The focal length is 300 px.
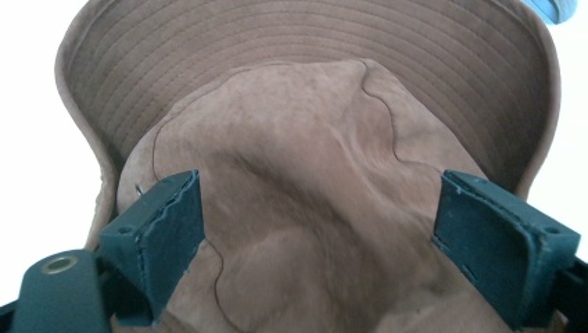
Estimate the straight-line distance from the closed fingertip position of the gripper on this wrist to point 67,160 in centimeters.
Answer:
21.0

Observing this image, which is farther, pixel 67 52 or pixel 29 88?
pixel 29 88

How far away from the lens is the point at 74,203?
0.716 feet

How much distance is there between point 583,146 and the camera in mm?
245

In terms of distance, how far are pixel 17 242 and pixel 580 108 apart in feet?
1.469

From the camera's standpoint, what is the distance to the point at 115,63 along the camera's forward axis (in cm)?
18.6

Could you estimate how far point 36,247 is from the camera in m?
0.212

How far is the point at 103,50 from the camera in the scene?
0.582ft

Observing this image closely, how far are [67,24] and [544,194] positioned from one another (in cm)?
40.5

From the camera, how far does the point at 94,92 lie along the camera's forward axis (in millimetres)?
178

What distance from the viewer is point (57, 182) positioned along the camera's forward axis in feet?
0.723

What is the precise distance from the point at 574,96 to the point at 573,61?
0.031 m

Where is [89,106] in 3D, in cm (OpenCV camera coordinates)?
(-12.0, -3.5, 17.5)

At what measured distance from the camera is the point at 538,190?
0.780ft

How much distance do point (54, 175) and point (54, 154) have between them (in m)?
0.016

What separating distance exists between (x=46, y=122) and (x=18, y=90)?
0.114ft

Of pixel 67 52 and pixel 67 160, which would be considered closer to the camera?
pixel 67 52

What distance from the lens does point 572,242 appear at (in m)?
0.061

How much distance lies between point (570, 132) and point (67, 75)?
0.358 m

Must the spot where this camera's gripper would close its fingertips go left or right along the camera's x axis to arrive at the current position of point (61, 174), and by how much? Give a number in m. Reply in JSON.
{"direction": "left", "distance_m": 0.180}

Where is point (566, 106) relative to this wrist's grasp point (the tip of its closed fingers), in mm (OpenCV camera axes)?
(219, -57, 137)

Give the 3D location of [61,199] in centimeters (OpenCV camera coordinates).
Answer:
(-16.9, 2.4, 21.8)

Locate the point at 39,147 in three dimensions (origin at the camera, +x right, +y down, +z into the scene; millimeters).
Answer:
(-190, -14, 224)

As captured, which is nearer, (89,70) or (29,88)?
(89,70)

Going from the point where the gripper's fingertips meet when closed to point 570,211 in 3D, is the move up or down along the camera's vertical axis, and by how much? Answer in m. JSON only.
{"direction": "down", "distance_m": 0.029}
